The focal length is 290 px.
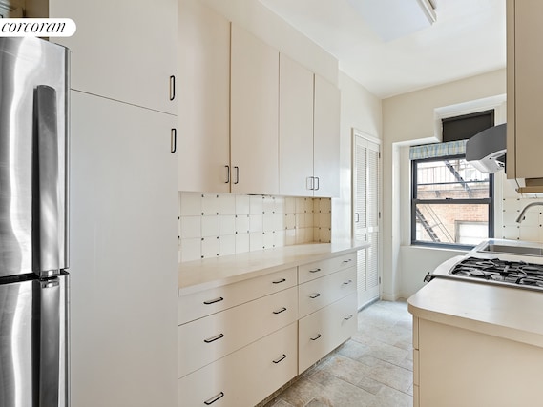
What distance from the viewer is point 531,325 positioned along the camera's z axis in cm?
96

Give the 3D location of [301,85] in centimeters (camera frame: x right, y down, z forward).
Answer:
(24, -97, 240)

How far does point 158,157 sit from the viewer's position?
51.7 inches

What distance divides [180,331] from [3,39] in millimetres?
1230

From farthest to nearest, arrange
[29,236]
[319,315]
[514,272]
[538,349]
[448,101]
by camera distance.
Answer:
[448,101], [319,315], [514,272], [538,349], [29,236]

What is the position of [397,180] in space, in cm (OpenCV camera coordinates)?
(173, -31, 398)

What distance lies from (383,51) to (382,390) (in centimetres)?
288

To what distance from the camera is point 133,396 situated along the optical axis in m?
1.22

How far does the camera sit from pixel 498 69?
10.1ft

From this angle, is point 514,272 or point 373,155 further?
point 373,155

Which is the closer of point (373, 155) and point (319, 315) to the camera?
point (319, 315)

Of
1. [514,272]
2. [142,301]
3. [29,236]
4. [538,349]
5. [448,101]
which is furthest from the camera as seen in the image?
[448,101]

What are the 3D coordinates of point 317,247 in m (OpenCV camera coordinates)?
(0.41, 0.40, 2.63)

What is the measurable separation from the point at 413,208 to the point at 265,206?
96.3 inches

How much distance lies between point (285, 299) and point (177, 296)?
2.62ft

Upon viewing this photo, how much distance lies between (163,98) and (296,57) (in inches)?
60.5

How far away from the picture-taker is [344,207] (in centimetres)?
318

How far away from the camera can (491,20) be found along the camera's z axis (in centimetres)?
227

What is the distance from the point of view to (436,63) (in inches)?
117

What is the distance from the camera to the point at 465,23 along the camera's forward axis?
2318 millimetres

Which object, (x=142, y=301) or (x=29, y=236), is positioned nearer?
(x=29, y=236)

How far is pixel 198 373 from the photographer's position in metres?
1.47

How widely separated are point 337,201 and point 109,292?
7.73 feet
